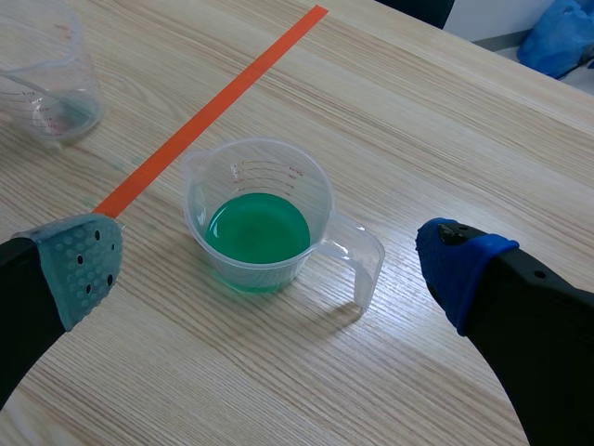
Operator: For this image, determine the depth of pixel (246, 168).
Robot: 10.3 inches.
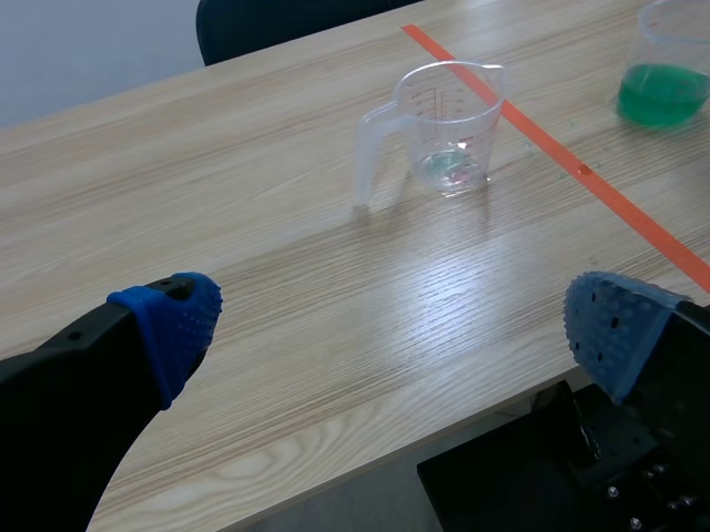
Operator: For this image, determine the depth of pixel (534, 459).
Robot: 18.5 inches.
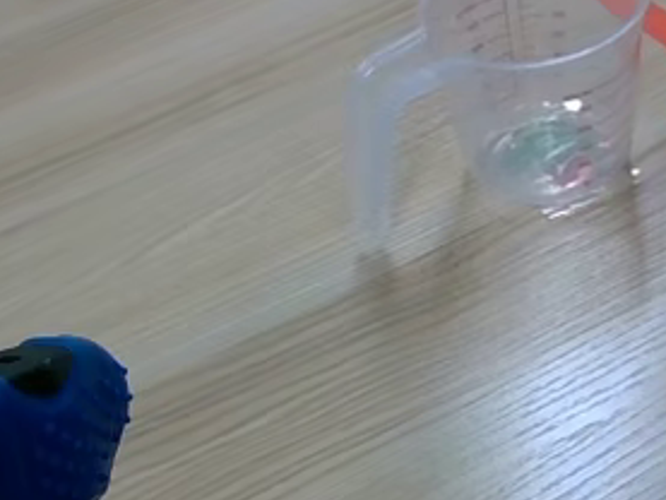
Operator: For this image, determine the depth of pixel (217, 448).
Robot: 14.2 inches.
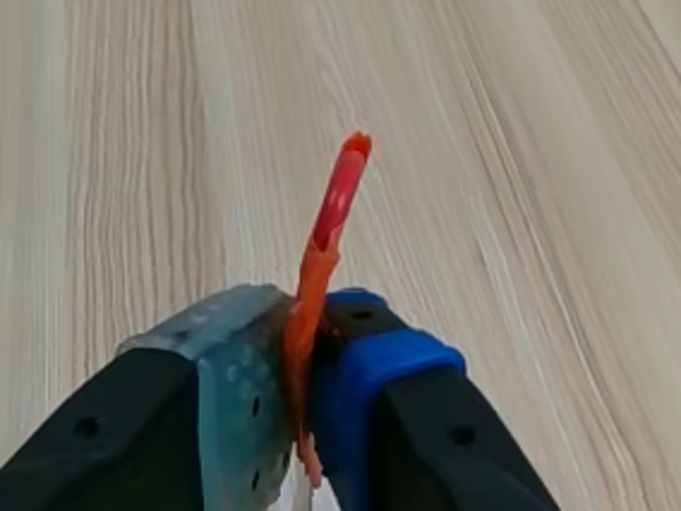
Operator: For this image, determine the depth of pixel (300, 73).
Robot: 23.7 inches.
